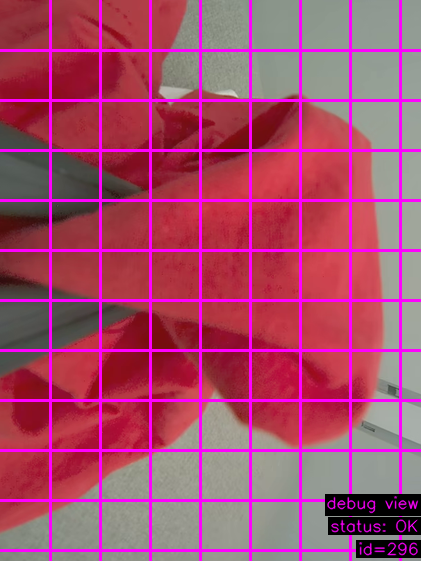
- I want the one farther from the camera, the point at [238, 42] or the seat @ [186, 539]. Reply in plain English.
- Of the point at [238, 42] and the seat @ [186, 539], the one farther from the camera is the seat @ [186, 539].
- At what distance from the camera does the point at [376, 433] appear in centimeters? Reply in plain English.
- Relative to the camera, the point at [376, 433] sits at a depth of 95.5cm.
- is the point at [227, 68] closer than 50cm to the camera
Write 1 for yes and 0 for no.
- 1
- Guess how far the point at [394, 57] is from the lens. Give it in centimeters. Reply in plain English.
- Measured from the camera, the point at [394, 57] is 45.7cm away.
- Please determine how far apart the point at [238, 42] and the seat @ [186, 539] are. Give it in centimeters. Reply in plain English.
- The actual distance between the point at [238, 42] and the seat @ [186, 539] is close to 47.9cm.
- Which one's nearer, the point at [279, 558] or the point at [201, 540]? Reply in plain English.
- Comparing the point at [279, 558] and the point at [201, 540], the smaller distance from the camera belongs to the point at [201, 540].
